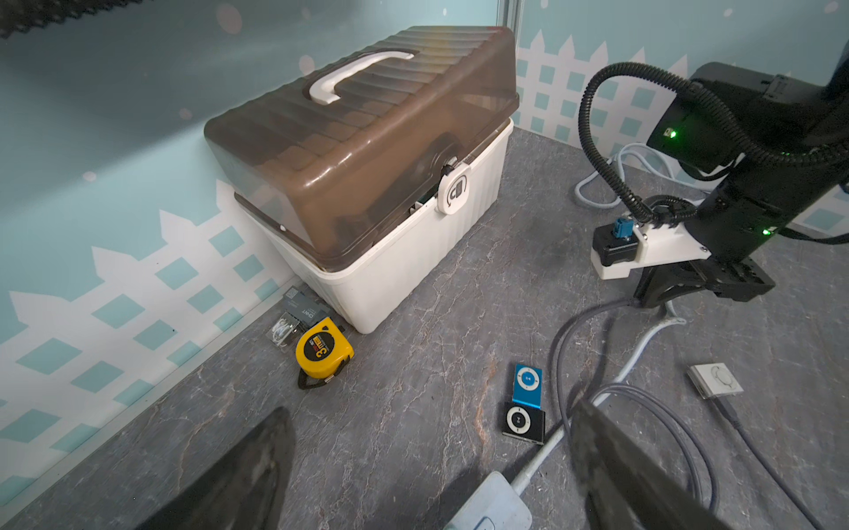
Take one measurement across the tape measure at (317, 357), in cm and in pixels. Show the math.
True size ≈ 5.8 cm
Edge pixels: (301, 337), (333, 376)
Size in the image = √((333 - 301)² + (376 - 337)²) = 50 px
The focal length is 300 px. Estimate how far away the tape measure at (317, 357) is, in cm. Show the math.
Depth = focal length · true size / size in the image = 300 · 5.8 / 50 = 34.8 cm
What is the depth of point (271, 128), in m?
0.260
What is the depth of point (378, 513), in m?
0.269
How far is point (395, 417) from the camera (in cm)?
31.6
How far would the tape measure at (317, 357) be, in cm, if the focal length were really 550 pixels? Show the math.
Depth = focal length · true size / size in the image = 550 · 5.8 / 50 = 63.8 cm
